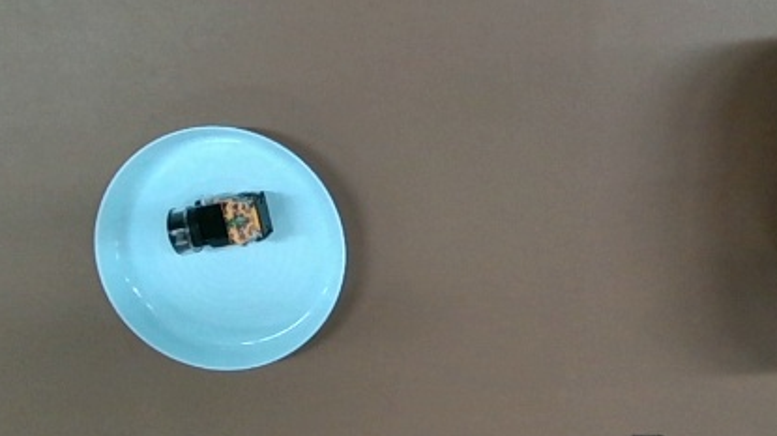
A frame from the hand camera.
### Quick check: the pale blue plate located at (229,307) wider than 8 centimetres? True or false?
True.

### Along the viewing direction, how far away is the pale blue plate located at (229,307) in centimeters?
55.5 centimetres.

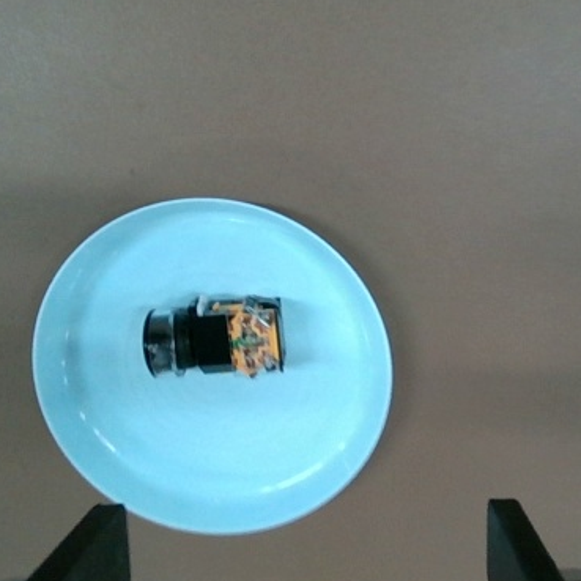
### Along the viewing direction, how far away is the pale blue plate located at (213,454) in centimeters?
34.3 centimetres.

